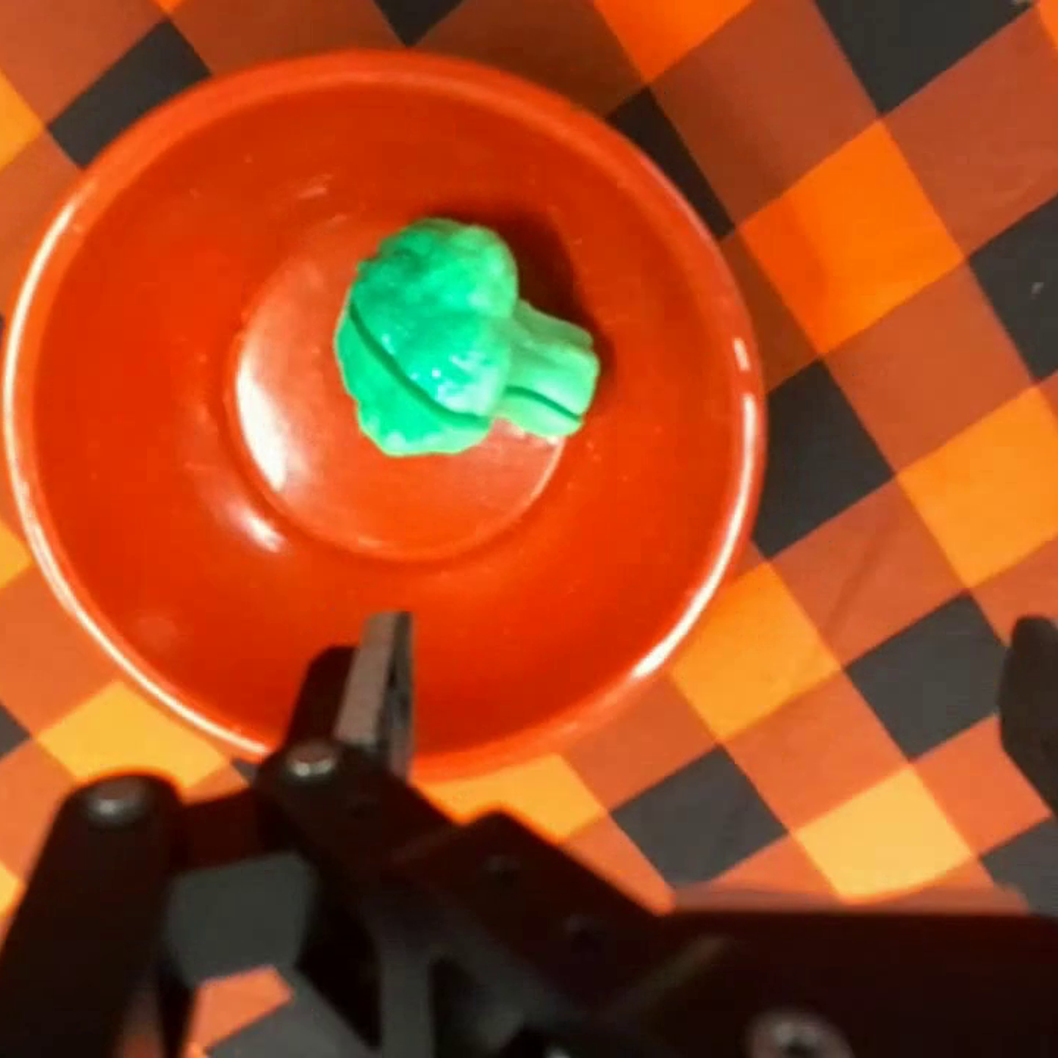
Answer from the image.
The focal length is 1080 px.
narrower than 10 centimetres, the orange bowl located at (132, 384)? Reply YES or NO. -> NO
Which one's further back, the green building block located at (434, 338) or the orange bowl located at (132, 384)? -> The orange bowl, by depth.
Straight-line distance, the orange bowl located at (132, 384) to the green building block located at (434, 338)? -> Roughly 9.0 centimetres.
